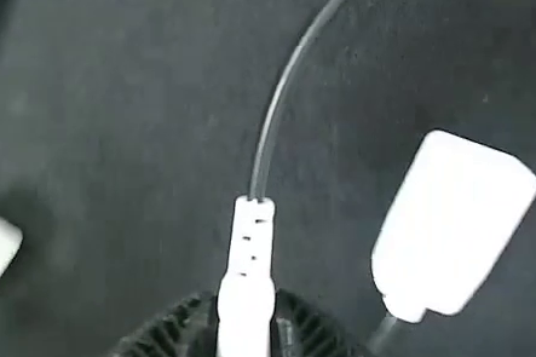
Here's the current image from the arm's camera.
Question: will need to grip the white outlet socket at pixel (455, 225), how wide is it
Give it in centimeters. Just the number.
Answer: 3.4

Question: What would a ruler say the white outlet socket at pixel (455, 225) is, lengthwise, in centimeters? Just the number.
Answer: 6.0

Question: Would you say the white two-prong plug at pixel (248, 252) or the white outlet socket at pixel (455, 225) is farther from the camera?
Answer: white outlet socket

